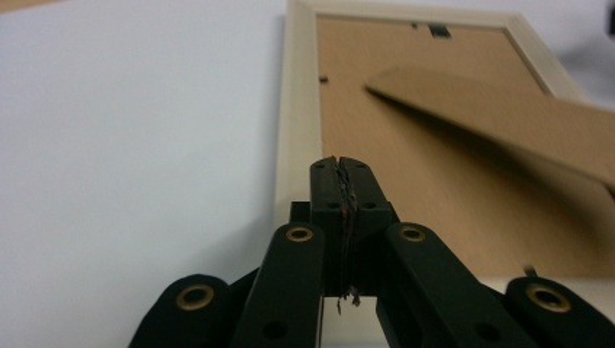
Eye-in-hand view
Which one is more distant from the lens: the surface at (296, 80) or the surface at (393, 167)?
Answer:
The surface at (296, 80)
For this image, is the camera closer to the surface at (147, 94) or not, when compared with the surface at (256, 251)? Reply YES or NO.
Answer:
NO
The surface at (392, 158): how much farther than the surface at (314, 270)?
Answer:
10.7 cm
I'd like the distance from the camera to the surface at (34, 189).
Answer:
15.9 cm
